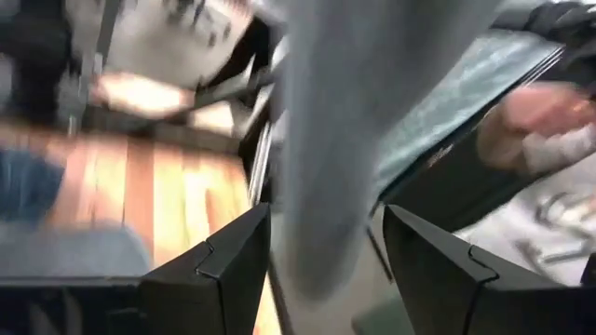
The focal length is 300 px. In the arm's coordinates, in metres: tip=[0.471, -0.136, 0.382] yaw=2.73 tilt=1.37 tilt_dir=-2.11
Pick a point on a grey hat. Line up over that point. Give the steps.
Grey hat: pixel (335, 140)
Where the gripper would land: (327, 222)
Error right in the picture ≈ -0.015 m, after correcting for the viewing angle (in raw pixels, the point is right of the landing spot)
Error up in the picture ≈ 0.004 m
Picture right, in the arm's axes = (cos(yaw), sin(yaw)) = (cos(2.73), sin(2.73)) = (-0.916, 0.400)
Picture up, in the arm's axes = (-sin(yaw), cos(yaw)) = (-0.400, -0.916)
Move = error right · picture right + error up · picture up = -0.015 · (-0.916, 0.400) + 0.004 · (-0.400, -0.916) = (0.012, -0.010) m
New position = tip + move = (0.471, -0.136) + (0.012, -0.010) = (0.483, -0.146) m
Distance to move = √(0.012² + (-0.010)²) = 0.016 m
Already lined up (within 0.02 m)? 0.016 < 0.02, so yes
